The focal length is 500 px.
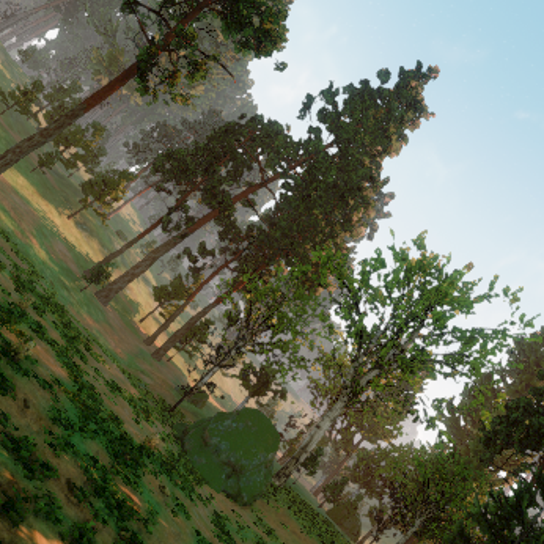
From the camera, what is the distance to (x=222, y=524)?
2397cm

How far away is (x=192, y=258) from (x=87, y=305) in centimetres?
1412

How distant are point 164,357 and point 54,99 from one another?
136ft

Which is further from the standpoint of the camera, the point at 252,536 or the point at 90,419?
the point at 252,536

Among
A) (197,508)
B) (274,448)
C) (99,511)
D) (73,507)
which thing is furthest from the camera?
(274,448)

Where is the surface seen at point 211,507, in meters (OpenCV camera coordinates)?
(-2.90, 11.79, 24.82)

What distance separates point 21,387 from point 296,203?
36579 mm

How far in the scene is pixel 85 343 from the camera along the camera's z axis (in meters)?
28.9

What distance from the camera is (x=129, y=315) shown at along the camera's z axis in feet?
183

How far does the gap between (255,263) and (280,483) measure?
24850mm

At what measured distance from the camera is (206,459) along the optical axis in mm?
29841

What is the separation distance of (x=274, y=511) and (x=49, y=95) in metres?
63.7

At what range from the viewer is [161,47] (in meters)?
35.6

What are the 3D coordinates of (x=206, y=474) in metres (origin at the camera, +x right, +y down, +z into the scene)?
(-3.62, 11.74, 28.86)

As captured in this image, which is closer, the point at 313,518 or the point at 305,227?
the point at 313,518

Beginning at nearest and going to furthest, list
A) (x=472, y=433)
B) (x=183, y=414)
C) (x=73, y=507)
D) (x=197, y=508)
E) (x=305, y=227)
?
1. (x=73, y=507)
2. (x=197, y=508)
3. (x=183, y=414)
4. (x=305, y=227)
5. (x=472, y=433)

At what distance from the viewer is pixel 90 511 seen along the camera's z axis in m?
13.6

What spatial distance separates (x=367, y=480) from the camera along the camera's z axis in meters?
54.1

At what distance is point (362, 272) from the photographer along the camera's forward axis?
37.4 metres

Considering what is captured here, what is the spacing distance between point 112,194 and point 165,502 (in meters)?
45.3

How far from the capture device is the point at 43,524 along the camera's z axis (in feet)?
36.0

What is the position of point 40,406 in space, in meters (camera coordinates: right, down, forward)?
(-6.98, 4.19, 16.07)

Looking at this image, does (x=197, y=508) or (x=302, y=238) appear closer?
(x=197, y=508)
